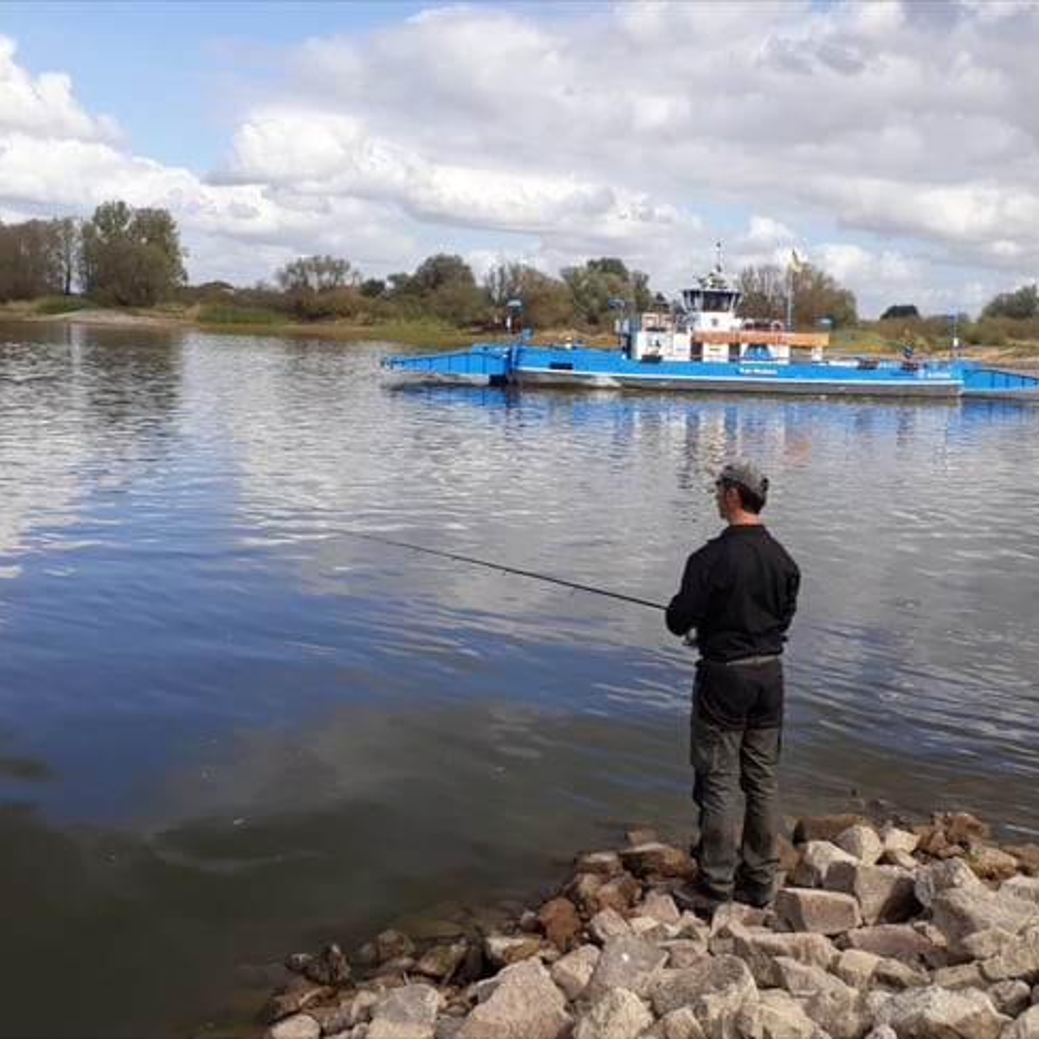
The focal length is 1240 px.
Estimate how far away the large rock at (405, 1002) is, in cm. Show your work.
Opposite edges: (373, 1007), (440, 1009)
Physical size ≈ 31.4 cm
Size in pixels = √((440 − 373)² + (1009 − 1007)²) = 67 px
Distance from the camera = focal length × physical size / size in pixels = 1240 × 31.4 / 67 = 581.1 cm
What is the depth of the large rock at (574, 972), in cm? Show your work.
Opposite edges: (556, 984), (599, 949)
Physical size ≈ 27.1 cm
Size in pixels = √((599 − 556)² + (984 − 949)²) = 55 px
Distance from the camera = focal length × physical size / size in pixels = 1240 × 27.1 / 55 = 611.0 cm
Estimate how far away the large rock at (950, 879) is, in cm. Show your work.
Opposite edges: (915, 895), (979, 877)
Physical size ≈ 35.3 cm
Size in pixels = √((979 − 915)² + (895 − 877)²) = 66 px
Distance from the camera = focal length × physical size / size in pixels = 1240 × 35.3 / 66 = 663.2 cm
